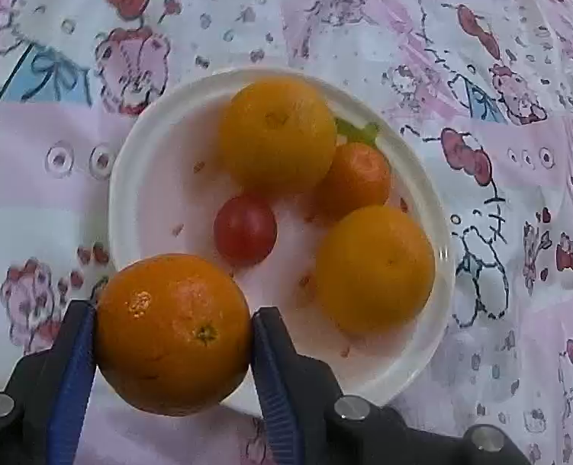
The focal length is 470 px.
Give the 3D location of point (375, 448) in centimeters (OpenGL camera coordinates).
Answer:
(1.7, -3.6, -7.4)

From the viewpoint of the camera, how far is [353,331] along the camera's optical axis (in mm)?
234

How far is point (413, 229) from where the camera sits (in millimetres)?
232

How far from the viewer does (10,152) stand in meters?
0.198

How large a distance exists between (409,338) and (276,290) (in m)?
0.079

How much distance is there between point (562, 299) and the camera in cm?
33.6

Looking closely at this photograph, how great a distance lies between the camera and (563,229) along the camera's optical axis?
0.352m

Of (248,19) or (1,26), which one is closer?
(1,26)

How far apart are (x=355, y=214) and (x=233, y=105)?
0.083 metres

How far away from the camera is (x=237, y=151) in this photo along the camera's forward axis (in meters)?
0.228

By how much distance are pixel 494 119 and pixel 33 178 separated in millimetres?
338

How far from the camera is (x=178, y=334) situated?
4.04 inches

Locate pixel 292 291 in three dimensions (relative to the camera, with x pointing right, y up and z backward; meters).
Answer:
(0.004, -0.031, -0.251)

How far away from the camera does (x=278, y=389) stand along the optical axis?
0.309ft

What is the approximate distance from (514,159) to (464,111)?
0.057 meters

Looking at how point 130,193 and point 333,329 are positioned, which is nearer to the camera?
point 130,193
